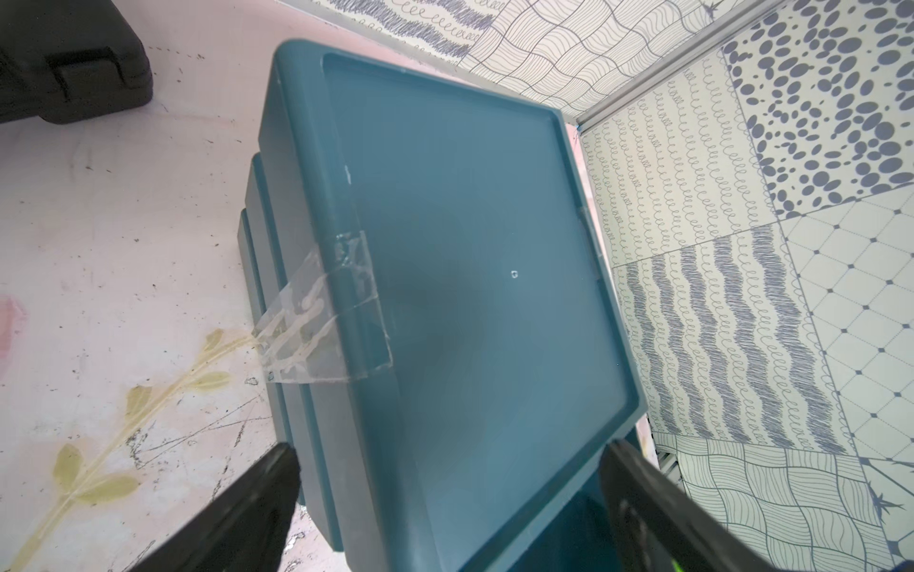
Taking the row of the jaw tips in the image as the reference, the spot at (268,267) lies above it.
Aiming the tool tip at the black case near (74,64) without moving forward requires 9.7 inches to the left and 4.3 inches up.
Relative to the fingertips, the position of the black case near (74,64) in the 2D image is higher.
